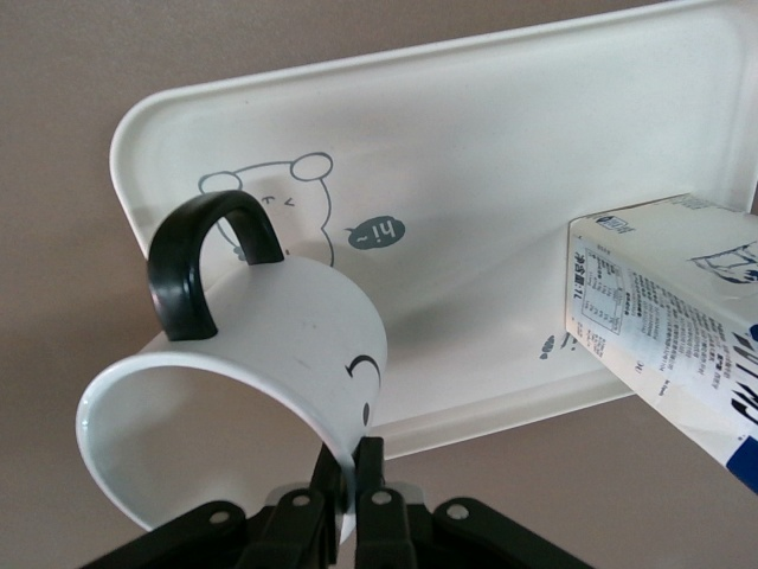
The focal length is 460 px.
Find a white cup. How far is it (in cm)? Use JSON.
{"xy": [225, 408], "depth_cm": 19.9}
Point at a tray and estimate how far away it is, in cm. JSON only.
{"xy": [430, 171], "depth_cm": 21.4}
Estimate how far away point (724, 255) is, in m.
0.189
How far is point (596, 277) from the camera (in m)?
0.231
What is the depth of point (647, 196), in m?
0.241
